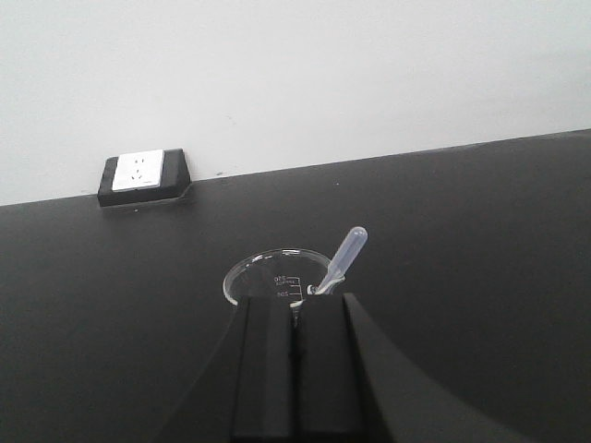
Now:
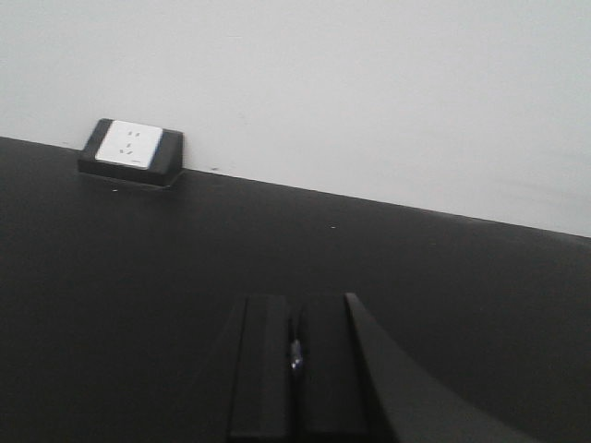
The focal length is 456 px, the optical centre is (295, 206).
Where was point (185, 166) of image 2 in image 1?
[192, 178]
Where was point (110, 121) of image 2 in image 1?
[116, 157]
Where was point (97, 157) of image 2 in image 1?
[113, 188]
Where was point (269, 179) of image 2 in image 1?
[270, 168]
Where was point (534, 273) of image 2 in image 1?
[532, 166]
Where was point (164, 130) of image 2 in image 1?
[165, 151]
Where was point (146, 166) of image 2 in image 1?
[157, 183]
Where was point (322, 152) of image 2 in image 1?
[310, 127]
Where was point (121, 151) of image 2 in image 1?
[132, 178]
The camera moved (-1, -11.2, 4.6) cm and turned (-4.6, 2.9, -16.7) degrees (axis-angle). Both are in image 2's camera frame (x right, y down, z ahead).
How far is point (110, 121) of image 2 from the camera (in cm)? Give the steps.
Match in image 1: (116, 157)
Lens distortion: small
Corrected for the turn = (116, 157) rotated by (4.6, -2.9, 16.7) degrees = (114, 64)
Disparity in y = 64 - 121 = -57 px
Pixels from centre = 64 - 206 = -142 px
Depth = (focal length * move down - pixels from centre * move ahead) / disparity = (456 * (-11.2) - (-142) * 4.6) / (-57) = (-5107.2 - (-653.2)) / (-57) = -4454 / (-57) = 78.1 cm
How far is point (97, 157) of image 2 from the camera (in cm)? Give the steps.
Match in image 1: (113, 188)
Lens distortion: small
Corrected for the turn = (113, 188) rotated by (4.6, -2.9, 16.7) degrees = (103, 94)
Disparity in y = 94 - 157 = -63 px
Pixels from centre = 94 - 206 = -112 px
Depth = (focal length * move down - pixels from centre * move ahead) / disparity = (456 * (-11.2) - (-112) * 4.6) / (-63) = (-5107.2 - (-515.2)) / (-63) = -4592 / (-63) = 72.9 cm
